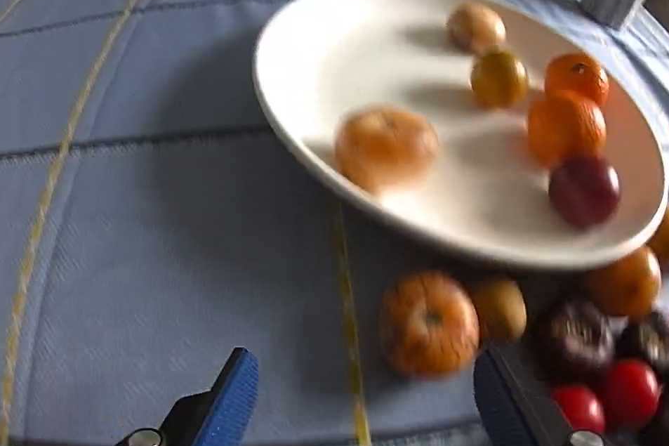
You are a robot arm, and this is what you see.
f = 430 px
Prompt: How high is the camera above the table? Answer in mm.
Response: 168

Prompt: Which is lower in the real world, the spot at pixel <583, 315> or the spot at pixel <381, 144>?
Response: spot at pixel <583, 315>

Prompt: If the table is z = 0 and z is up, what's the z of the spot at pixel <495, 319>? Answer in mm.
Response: 22

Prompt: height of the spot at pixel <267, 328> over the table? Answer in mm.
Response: 0

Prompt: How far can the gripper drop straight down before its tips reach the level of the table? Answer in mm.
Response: 39

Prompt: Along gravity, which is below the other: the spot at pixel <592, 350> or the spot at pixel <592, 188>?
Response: spot at pixel <592, 350>

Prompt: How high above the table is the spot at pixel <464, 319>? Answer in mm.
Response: 28

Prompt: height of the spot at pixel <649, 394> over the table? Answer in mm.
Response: 25

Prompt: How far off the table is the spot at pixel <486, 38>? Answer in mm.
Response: 24

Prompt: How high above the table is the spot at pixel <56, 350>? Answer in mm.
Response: 0

